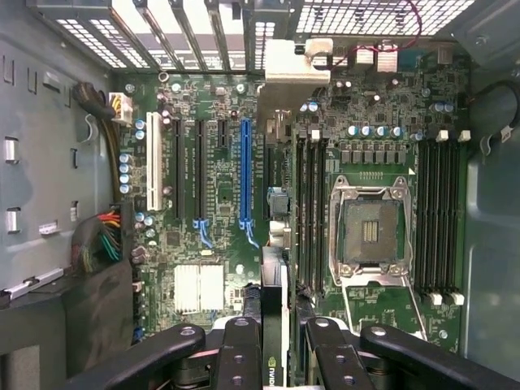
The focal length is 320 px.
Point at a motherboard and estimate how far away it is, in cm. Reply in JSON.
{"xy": [370, 132], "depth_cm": 29.3}
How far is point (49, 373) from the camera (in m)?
0.173
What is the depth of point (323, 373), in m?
0.077
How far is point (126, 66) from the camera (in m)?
0.272
